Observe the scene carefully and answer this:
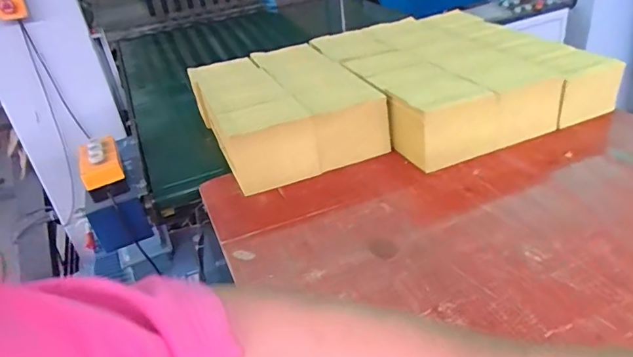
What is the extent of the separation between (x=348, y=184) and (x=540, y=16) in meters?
1.867

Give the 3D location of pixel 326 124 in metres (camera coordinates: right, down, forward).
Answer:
(0.019, -0.106, 0.940)

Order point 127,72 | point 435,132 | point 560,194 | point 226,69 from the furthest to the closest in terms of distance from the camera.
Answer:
1. point 127,72
2. point 226,69
3. point 435,132
4. point 560,194

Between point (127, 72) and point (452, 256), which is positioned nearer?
point (452, 256)

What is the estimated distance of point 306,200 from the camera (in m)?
0.872

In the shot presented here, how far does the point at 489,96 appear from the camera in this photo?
89.4 centimetres

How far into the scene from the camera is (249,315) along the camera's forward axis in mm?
271

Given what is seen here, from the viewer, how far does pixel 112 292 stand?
24.4cm

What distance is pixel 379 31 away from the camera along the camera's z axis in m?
1.307

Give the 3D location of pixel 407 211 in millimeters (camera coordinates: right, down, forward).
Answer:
(155, 56, 810)

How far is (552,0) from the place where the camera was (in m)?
2.319

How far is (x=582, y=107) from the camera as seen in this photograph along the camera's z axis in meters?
1.005

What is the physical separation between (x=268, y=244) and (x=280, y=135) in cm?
23.1

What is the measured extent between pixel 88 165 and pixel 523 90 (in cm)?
83.2

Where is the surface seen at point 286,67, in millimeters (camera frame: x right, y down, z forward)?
(-69, -256, 1112)

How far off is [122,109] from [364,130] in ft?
3.166

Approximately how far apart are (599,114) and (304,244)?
2.375ft

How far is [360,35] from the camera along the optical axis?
128.3 centimetres

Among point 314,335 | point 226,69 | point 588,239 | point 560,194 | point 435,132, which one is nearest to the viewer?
point 314,335

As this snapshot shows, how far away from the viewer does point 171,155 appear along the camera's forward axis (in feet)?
3.871

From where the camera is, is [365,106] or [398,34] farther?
[398,34]

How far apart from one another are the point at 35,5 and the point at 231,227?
821 mm

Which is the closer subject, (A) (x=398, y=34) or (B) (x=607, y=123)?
(B) (x=607, y=123)
